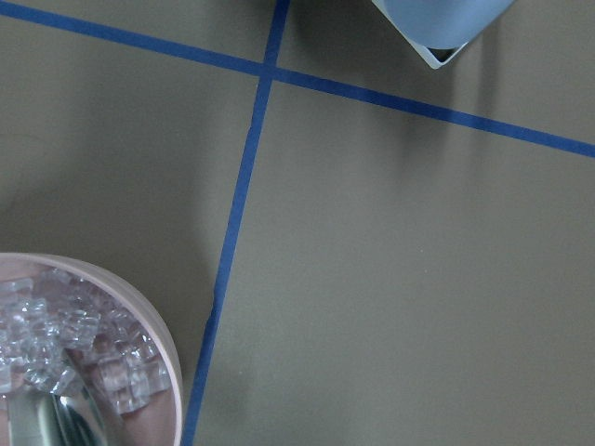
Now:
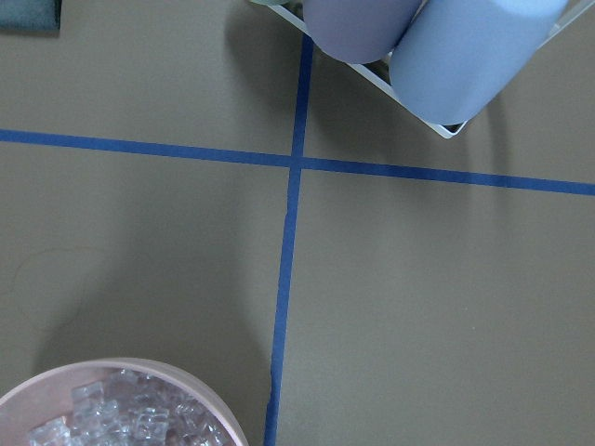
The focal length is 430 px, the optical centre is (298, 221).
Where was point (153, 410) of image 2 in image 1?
[85, 313]
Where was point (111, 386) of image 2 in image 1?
[41, 284]
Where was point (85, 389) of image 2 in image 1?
[13, 284]
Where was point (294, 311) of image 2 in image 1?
[245, 232]
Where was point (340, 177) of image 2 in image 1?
[313, 96]
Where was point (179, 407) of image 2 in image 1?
[112, 313]
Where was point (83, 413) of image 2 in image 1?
[7, 307]
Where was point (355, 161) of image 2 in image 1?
[331, 79]
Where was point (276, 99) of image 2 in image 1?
out of view
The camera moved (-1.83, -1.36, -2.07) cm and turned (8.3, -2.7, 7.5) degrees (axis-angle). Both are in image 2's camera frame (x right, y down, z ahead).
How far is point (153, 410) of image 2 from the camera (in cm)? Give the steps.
In image 1: (85, 313)
Lens distortion: small
Corrected for the turn = (85, 313) rotated by (-8.3, 2.7, -7.5) degrees = (118, 405)
Disparity in x = 118 − 153 = -35 px
Pixels from centre = 118 − 298 = -180 px
Depth = (focal length × move right − pixels from centre × move ahead) / disparity = (430 × (-1.83) − (-180) × (-2.07)) / (-35) = (-786.9 − 372.6) / (-35) = -1159.5 / (-35) = 33.1 cm
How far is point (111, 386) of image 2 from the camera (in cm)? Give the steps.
In image 1: (41, 284)
Lens distortion: small
Corrected for the turn = (41, 284) rotated by (-8.3, 2.7, -7.5) degrees = (73, 379)
Disparity in x = 73 − 111 = -38 px
Pixels from centre = 73 − 298 = -225 px
Depth = (focal length × move right − pixels from centre × move ahead) / disparity = (430 × (-1.83) − (-225) × (-2.07)) / (-38) = (-786.9 − 465.75) / (-38) = -1252.65 / (-38) = 33.0 cm
